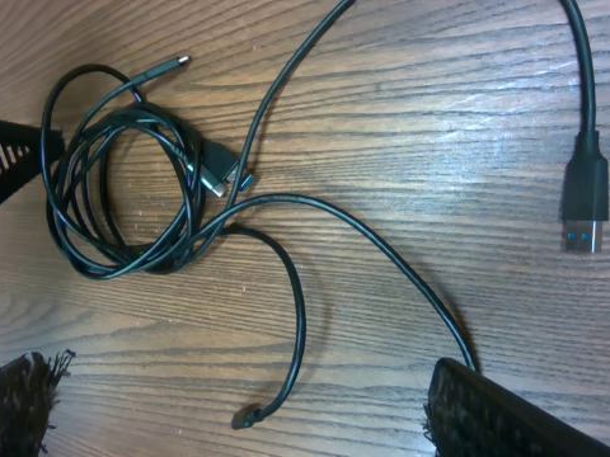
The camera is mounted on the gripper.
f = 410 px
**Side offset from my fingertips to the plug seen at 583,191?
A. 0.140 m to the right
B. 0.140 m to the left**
A

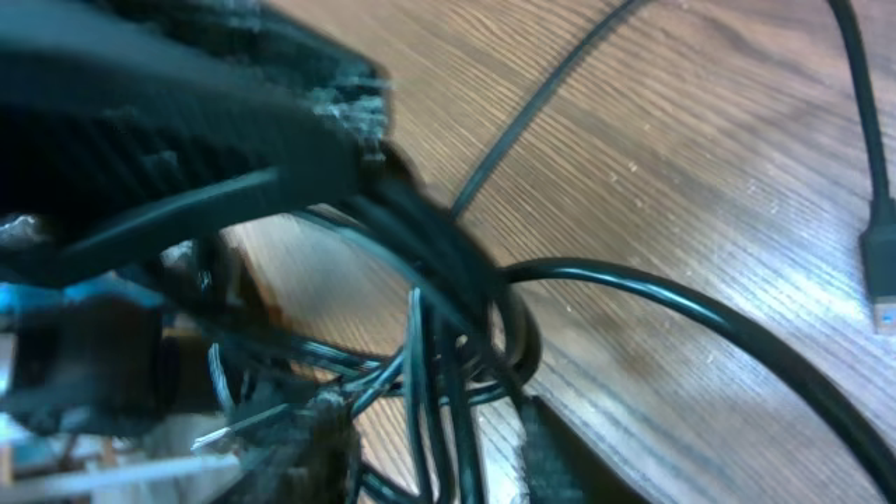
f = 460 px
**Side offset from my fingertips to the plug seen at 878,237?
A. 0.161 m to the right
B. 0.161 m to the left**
A

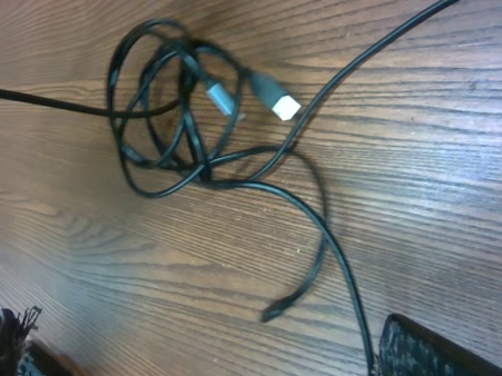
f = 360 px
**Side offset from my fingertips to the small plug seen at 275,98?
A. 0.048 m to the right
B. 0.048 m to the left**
A

